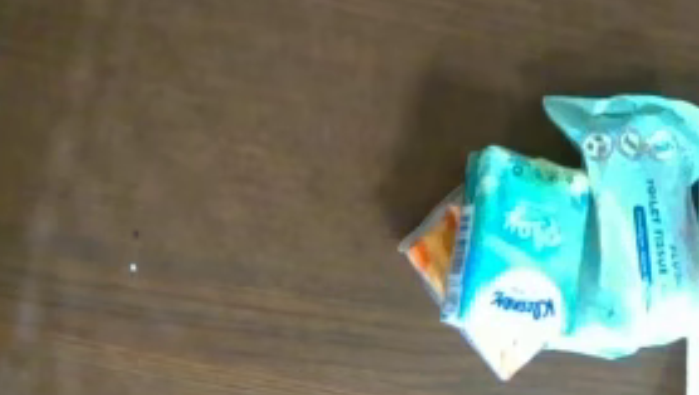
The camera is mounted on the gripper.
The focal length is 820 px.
sensor-to-spot at pixel [11, 388] distance	40 cm
lens-to-spot at pixel [232, 31] distance	39 cm
depth reading for the spot at pixel [154, 99]	39 cm
